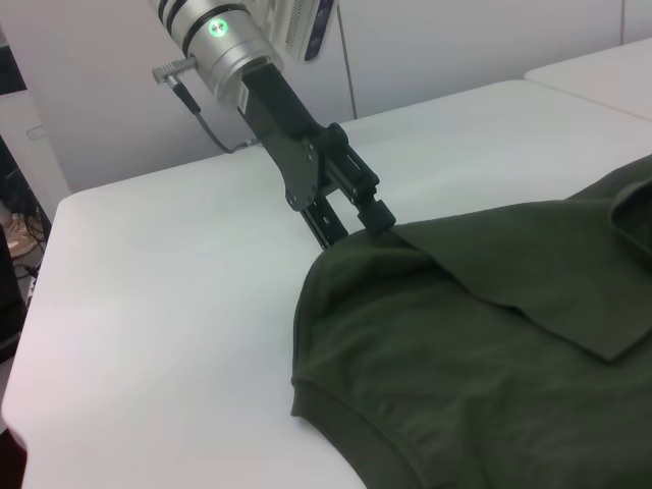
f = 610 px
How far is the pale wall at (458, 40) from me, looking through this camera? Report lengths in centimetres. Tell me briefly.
From the viewpoint of this photo, the pale wall at (458, 40) is 83.5 cm away.
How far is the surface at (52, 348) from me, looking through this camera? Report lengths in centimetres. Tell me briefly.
From the viewpoint of this photo, the surface at (52, 348) is 44.0 cm away.
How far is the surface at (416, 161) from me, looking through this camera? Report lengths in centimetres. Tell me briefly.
From the viewpoint of this photo, the surface at (416, 161) is 63.0 cm away.
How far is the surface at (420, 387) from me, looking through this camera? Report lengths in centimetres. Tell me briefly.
From the viewpoint of this photo, the surface at (420, 387) is 32.9 cm away.
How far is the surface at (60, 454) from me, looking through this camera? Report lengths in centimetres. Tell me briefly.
From the viewpoint of this photo, the surface at (60, 454) is 34.3 cm away.
